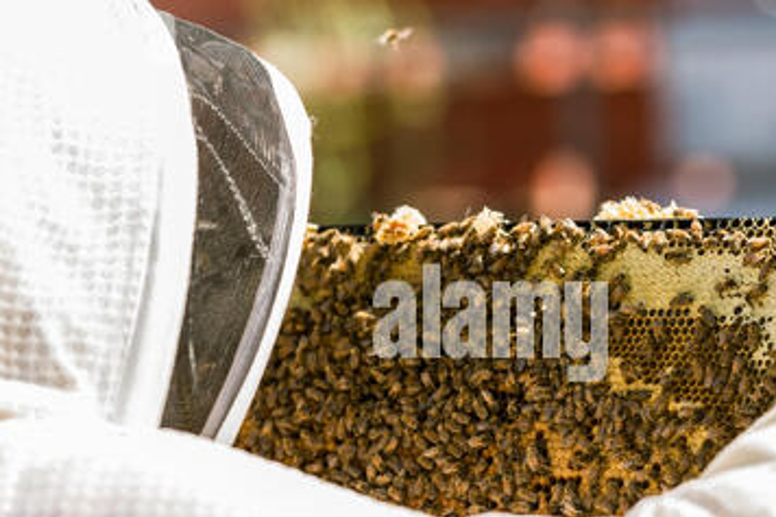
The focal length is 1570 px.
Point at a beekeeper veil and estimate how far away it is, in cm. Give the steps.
Pixel: (236, 227)
Edges: (223, 437), (245, 49)
Size in the image = √((245 - 223)² + (437 - 49)²) = 389 px
True size ≈ 23.0 cm
Distance from the camera = focal length · true size / size in the image = 1570 · 23.0 / 389 = 92.8 cm
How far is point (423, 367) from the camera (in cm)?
107.1
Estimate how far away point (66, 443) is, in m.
0.745
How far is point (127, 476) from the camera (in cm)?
73.6
